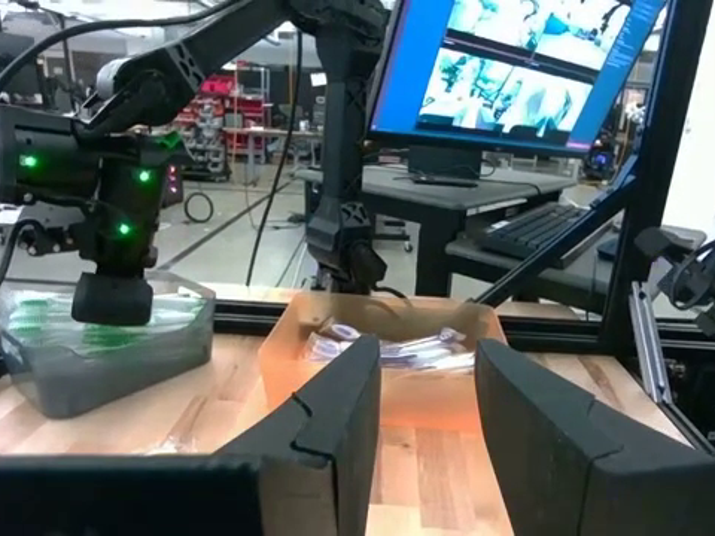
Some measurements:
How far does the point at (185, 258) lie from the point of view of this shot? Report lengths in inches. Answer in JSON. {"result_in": 140.3}
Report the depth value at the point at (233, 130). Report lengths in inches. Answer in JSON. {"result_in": 206.5}
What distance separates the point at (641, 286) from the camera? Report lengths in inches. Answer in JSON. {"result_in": 23.1}
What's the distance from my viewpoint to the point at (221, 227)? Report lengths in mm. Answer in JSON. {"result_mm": 4288}
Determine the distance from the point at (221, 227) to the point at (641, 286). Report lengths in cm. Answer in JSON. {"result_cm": 402.8}
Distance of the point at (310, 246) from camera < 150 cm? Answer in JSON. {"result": true}
